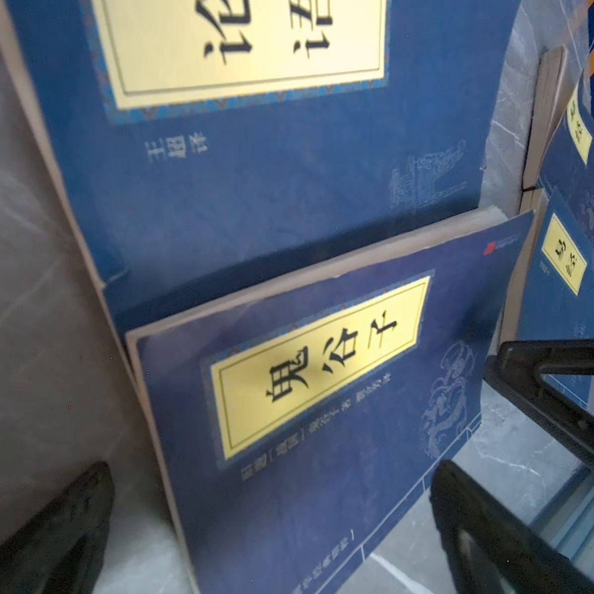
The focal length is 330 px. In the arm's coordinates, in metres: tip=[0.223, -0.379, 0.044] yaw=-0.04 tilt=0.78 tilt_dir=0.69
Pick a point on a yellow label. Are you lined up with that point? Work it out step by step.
Yellow label: at (287, 374)
Going straight down, the gripper lands at: (252, 470)
Gap right in the image ≈ 0.008 m
Gap up in the image ≈ 0.027 m
Image right, in the arm's axes = (cos(yaw), sin(yaw)) = (cos(-0.04), sin(-0.04)) = (0.999, -0.040)
Image up, in the arm's axes = (-sin(yaw), cos(yaw)) = (0.040, 0.999)
Move = gap right × image right + gap up × image up = 0.008 × (0.999, -0.040) + 0.027 × (0.040, 0.999) = (0.009, 0.027) m
Goal = tip + move = (0.223, -0.379) + (0.009, 0.027) = (0.232, -0.352) m
Length of the move = √(0.009² + 0.027²) = 0.028 m
Lined up (within 0.02 m)? 0.028 ≥ 0.02, so no
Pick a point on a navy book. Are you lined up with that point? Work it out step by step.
Navy book: at (570, 291)
Going straight down, the gripper lands at: (252, 470)
Gap right in the image ≈ 0.333 m
Gap up in the image ≈ 0.053 m
Image right, in the arm's axes = (cos(yaw), sin(yaw)) = (cos(-0.04), sin(-0.04)) = (0.999, -0.040)
Image up, in the arm's axes = (-sin(yaw), cos(yaw)) = (0.040, 0.999)
Move = gap right × image right + gap up × image up = 0.333 × (0.999, -0.040) + 0.053 × (0.040, 0.999) = (0.335, 0.040) m
Goal = tip + move = (0.223, -0.379) + (0.335, 0.040) = (0.558, -0.339) m
Length of the move = √(0.335² + 0.040²) = 0.337 m
Lined up (within 0.02 m)? 0.337 ≥ 0.02, so no
